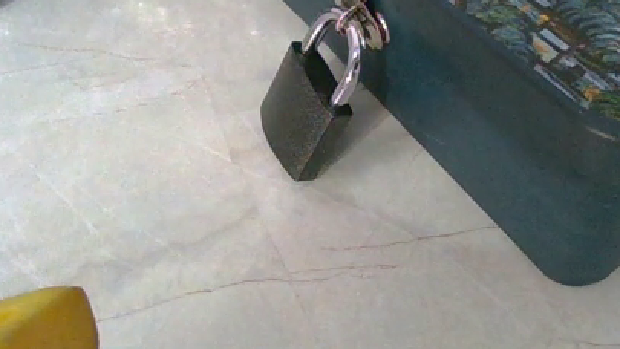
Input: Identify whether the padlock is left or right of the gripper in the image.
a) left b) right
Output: a)
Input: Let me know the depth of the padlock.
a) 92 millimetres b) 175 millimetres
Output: b)
